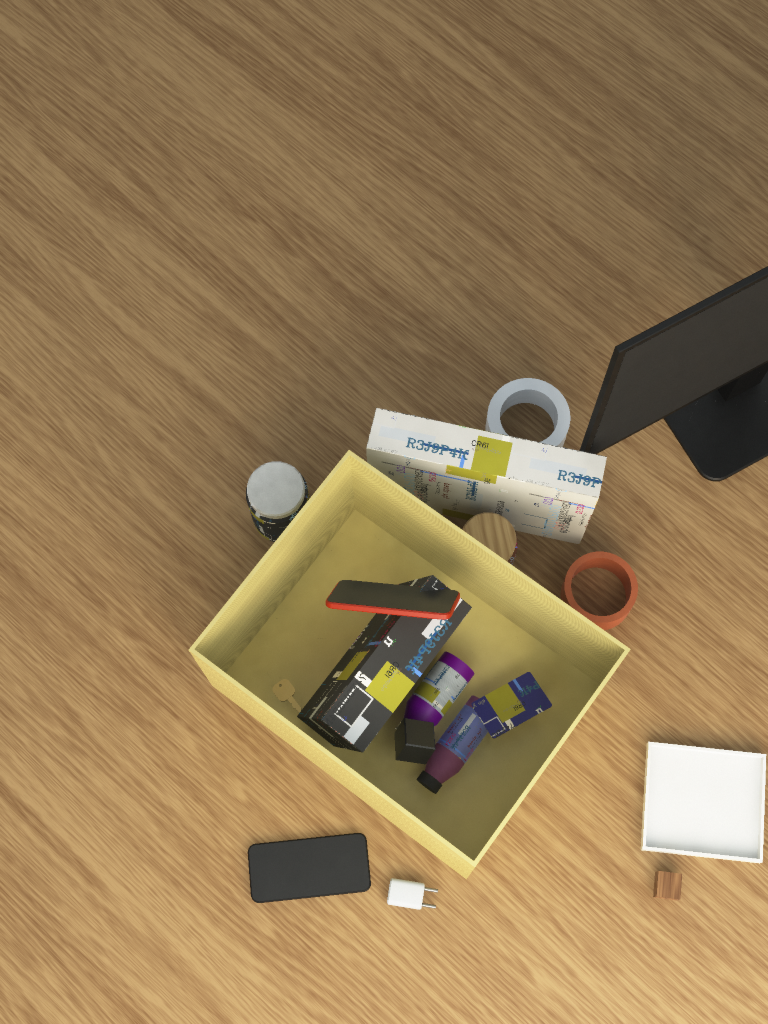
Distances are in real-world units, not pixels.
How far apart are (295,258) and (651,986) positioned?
1063 millimetres

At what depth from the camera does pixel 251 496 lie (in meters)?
1.842

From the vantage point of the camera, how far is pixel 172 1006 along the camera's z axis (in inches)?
69.92

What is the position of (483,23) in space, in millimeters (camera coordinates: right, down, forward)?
(146, -716, 2176)

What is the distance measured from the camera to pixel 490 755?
6.093 feet

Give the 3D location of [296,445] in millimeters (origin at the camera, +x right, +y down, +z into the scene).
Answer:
(-117, -89, 1985)

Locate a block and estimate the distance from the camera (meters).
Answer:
[667, 885], 1.786 meters

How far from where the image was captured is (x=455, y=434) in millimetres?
1774

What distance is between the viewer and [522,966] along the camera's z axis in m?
1.785

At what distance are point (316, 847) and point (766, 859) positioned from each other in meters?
0.552

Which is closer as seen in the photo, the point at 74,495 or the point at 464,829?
the point at 464,829

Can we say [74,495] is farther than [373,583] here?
Yes

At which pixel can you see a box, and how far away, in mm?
(488, 474), 1760 mm

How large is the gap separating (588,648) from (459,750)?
0.671 feet

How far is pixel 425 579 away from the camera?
176.3 centimetres

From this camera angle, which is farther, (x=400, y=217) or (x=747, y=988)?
(x=400, y=217)

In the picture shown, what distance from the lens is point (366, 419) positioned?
199.5 cm

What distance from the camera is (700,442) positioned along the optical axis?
6.461 ft

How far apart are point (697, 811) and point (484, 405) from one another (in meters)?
0.596
